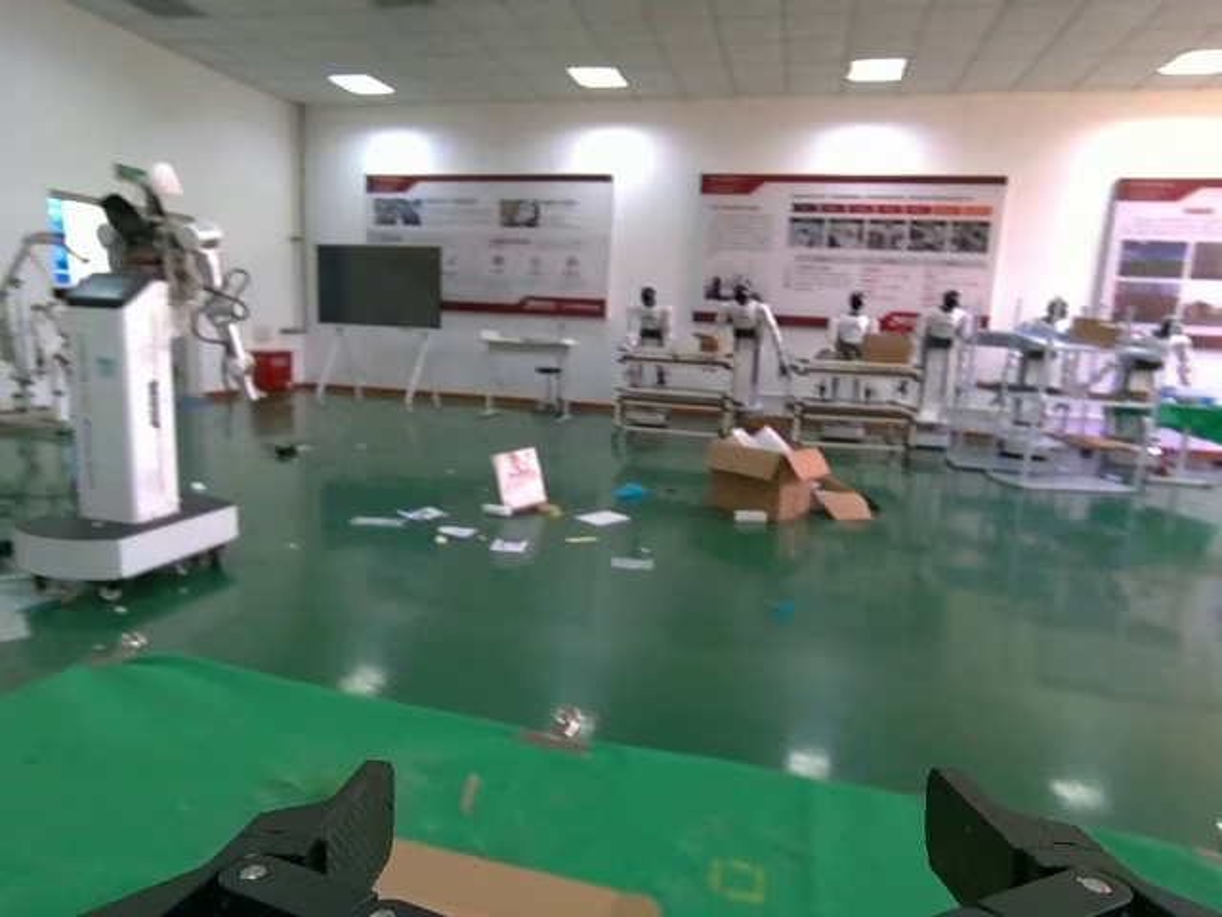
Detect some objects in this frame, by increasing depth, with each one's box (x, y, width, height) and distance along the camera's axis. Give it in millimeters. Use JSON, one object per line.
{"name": "white humanoid robot", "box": [13, 166, 241, 434], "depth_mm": 2972}
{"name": "brown cardboard piece", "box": [706, 439, 125, 83], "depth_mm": 4295}
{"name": "brown cardboard piece", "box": [815, 476, 58, 46], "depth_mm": 4631}
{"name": "brown cardboard piece", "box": [861, 332, 52, 33], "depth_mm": 6707}
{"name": "white humanoid robot", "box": [915, 290, 55, 159], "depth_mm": 6753}
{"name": "white sign board", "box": [697, 174, 309, 153], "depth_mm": 7683}
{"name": "black television screen", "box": [317, 245, 124, 84], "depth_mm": 8094}
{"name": "white sign board", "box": [367, 176, 246, 143], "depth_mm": 8139}
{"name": "white small desk", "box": [481, 331, 98, 85], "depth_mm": 8309}
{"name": "red box", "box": [252, 350, 42, 44], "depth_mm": 8381}

